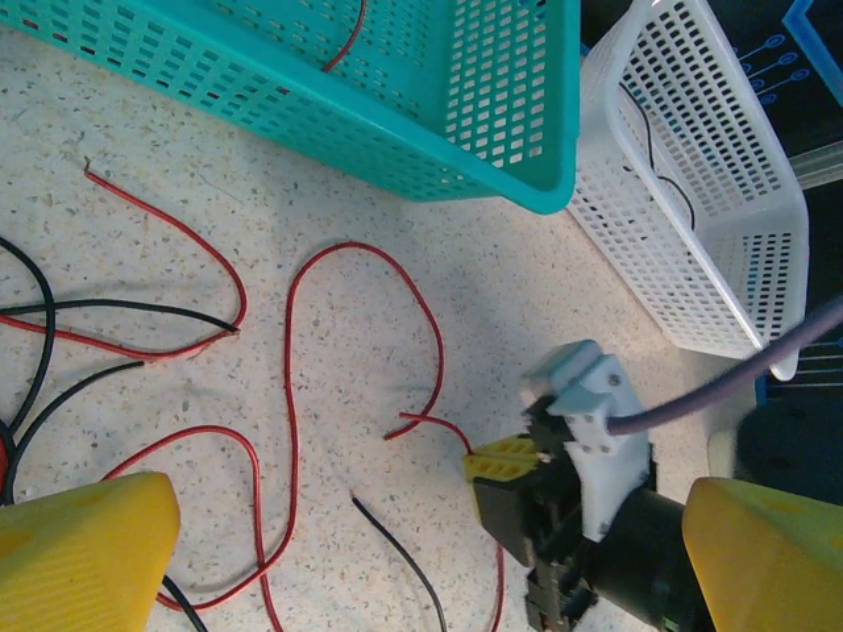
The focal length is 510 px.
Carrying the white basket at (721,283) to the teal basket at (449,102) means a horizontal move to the left in the frame.
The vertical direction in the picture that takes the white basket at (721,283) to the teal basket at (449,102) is up.
